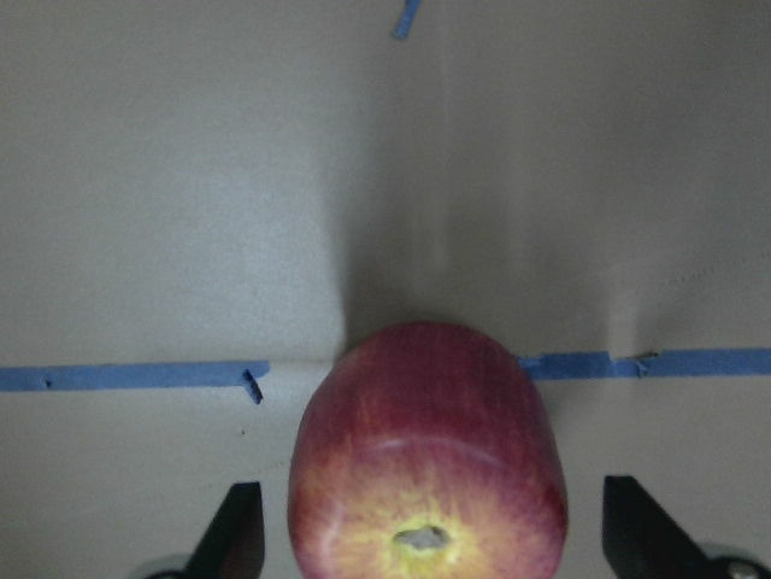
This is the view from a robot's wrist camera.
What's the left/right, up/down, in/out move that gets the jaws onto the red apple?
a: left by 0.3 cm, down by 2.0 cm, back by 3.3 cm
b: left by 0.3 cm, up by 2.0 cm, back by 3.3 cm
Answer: b: left by 0.3 cm, up by 2.0 cm, back by 3.3 cm
